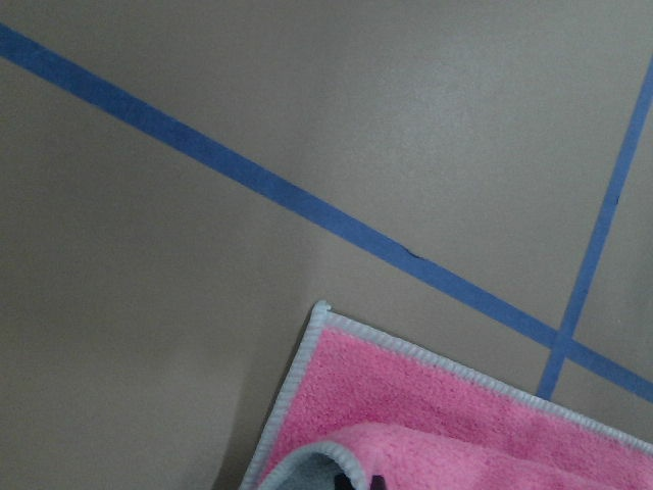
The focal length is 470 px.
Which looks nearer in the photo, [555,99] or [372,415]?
[372,415]

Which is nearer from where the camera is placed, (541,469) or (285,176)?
(285,176)

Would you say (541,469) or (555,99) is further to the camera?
(555,99)

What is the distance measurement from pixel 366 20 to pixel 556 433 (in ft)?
0.720

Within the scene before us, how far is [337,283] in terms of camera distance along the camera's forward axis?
20.3 cm

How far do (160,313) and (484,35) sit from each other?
0.193 m

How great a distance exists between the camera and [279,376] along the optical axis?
0.639ft

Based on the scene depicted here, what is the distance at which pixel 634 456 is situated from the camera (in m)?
0.258

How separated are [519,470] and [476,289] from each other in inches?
3.19

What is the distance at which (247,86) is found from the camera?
0.190m

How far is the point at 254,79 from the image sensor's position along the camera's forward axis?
0.191 meters

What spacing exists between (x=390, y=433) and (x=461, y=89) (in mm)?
156

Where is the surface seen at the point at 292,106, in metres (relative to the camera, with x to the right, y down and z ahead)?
(-0.014, -0.058, 0.196)

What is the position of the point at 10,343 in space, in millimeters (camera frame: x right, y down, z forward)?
(-110, 34, 164)

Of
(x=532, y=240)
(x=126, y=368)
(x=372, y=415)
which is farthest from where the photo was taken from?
(x=532, y=240)

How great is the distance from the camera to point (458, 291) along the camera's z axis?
222mm

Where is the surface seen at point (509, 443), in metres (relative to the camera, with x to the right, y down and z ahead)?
(0.089, 0.096, 0.230)

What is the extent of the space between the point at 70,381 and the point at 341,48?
0.554 feet

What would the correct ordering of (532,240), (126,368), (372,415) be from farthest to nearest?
1. (532,240)
2. (372,415)
3. (126,368)

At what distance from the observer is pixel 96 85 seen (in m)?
0.172

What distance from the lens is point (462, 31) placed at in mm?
222

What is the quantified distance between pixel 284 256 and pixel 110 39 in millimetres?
104

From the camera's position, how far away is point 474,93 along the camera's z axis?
0.737 feet
